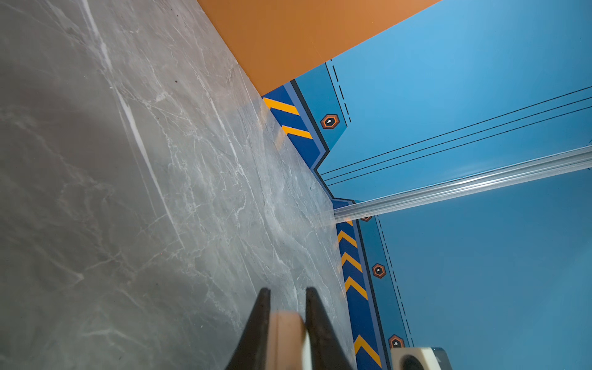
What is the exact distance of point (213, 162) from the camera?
0.815ft

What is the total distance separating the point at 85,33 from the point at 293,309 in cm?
37.7

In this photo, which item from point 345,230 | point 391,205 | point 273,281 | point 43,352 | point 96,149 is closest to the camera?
point 43,352

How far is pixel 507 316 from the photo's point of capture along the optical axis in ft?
1.799

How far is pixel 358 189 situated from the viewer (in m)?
0.761

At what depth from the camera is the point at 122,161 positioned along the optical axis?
157mm

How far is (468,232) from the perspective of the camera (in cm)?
66.5

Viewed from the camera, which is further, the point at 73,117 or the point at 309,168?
the point at 309,168

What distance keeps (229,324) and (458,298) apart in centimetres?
70.7

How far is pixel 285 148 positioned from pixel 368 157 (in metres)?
0.275

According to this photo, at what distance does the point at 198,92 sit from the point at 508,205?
91.1cm

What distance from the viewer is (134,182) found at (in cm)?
16.1

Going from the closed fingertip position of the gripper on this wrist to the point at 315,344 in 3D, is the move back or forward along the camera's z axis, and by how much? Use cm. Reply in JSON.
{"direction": "back", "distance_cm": 3.0}

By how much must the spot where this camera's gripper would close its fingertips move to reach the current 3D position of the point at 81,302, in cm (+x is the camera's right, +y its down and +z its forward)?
(-11.7, 1.4, 2.4)

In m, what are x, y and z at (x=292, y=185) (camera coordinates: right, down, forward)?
(0.009, 0.008, 0.470)

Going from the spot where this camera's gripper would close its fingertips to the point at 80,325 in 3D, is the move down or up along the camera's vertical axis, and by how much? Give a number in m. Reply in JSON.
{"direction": "down", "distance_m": 0.024}

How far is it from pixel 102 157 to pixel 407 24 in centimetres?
44.8

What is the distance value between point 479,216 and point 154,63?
91.0 centimetres

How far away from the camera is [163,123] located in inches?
7.84

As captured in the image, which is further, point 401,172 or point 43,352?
point 401,172

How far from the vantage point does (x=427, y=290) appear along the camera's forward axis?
2.119 ft

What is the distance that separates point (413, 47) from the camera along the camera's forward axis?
0.376 m

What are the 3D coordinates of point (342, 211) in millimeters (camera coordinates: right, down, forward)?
(221, 116, 861)

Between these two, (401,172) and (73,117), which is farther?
(401,172)

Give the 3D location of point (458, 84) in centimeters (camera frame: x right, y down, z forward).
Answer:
(35.9, -19.2, 43.9)

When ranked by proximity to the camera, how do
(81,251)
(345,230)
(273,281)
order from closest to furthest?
(81,251)
(273,281)
(345,230)

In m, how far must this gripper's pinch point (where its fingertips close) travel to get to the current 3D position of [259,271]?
0.195
